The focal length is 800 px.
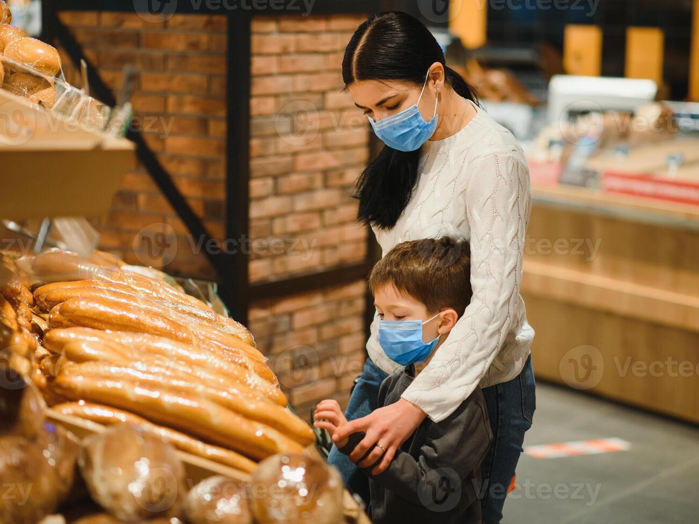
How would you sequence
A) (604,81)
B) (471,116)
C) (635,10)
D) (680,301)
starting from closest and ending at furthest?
(471,116) → (680,301) → (604,81) → (635,10)

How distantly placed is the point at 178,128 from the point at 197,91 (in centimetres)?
20

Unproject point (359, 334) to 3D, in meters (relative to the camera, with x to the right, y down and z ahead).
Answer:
(0.05, 0.38, 4.23)

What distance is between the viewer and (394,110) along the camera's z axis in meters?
1.79

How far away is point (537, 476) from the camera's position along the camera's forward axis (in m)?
4.01

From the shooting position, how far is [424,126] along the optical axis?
1827mm

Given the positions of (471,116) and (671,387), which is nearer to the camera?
(471,116)

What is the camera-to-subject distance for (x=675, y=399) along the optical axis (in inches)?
180

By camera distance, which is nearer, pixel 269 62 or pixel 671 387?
pixel 269 62

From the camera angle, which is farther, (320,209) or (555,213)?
(555,213)

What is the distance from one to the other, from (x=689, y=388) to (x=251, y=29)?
10.0 ft

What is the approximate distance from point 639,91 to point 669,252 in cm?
180

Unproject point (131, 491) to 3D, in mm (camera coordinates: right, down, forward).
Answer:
(-287, 303, 1052)

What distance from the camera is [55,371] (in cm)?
138

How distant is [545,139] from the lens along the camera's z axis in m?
5.45

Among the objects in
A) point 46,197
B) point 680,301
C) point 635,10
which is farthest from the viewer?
point 635,10

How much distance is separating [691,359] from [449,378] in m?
3.31

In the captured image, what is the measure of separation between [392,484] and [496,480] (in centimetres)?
42

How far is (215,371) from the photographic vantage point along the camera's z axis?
4.68 ft

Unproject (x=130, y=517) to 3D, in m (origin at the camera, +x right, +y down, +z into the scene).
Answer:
(-0.29, 0.34, 1.06)

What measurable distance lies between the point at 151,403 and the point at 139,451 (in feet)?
0.64

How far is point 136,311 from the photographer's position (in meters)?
1.55

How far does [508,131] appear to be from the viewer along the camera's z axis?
1841mm
